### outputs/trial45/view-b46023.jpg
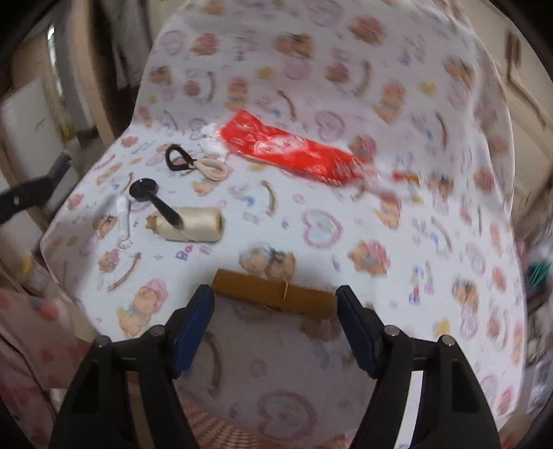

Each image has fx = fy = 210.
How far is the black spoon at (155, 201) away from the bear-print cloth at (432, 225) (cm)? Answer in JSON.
{"value_cm": 24.3}
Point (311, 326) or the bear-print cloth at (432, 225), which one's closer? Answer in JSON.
{"value": "point (311, 326)"}
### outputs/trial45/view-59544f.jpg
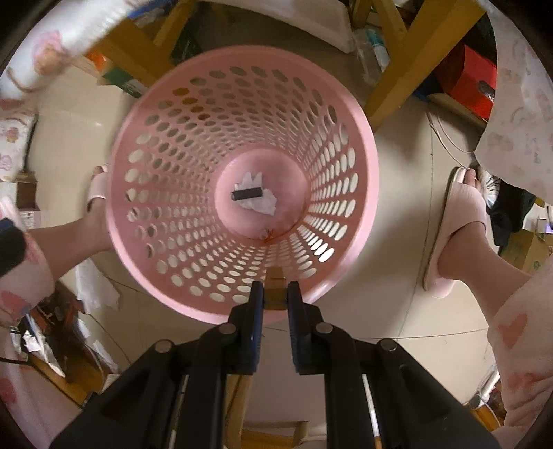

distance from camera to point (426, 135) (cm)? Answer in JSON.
{"value_cm": 31.5}
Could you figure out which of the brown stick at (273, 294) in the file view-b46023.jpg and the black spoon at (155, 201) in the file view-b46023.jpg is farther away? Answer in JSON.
{"value": "black spoon"}
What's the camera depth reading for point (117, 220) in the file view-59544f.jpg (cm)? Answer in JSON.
{"value_cm": 16.0}
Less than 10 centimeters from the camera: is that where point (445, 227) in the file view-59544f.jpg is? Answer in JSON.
{"value": false}
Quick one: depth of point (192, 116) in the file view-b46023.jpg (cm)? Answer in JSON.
{"value_cm": 23.3}
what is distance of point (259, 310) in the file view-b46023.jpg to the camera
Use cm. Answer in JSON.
{"value_cm": 11.9}
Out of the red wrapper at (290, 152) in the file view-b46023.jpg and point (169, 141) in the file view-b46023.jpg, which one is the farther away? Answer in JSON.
{"value": "point (169, 141) in the file view-b46023.jpg"}
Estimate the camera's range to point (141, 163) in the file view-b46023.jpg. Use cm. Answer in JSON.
{"value_cm": 21.7}
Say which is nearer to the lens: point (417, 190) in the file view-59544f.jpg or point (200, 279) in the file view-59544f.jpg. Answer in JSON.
{"value": "point (200, 279) in the file view-59544f.jpg"}
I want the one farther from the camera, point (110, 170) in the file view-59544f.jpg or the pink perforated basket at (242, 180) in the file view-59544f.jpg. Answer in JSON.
{"value": "pink perforated basket at (242, 180) in the file view-59544f.jpg"}
